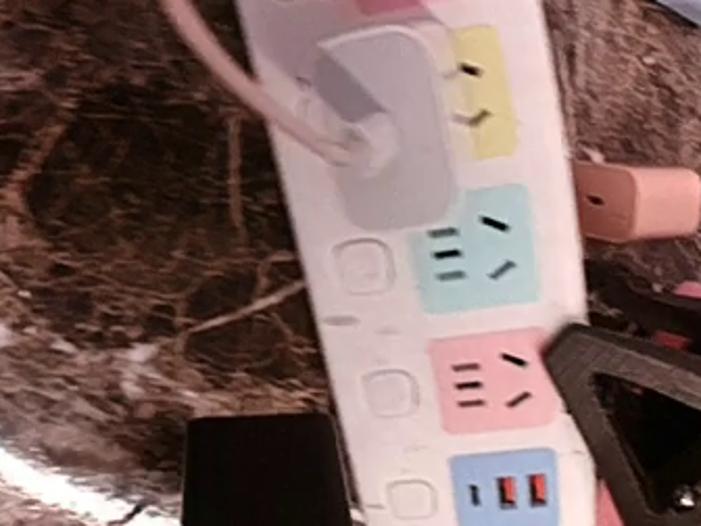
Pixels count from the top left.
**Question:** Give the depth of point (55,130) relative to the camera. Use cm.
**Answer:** 18.6

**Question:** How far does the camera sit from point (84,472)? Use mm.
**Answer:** 210

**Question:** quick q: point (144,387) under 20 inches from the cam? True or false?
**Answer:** True.

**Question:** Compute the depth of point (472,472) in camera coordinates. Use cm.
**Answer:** 21.7

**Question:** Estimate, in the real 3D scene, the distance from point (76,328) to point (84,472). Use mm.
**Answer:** 49

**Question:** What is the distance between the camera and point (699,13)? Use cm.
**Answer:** 27.6

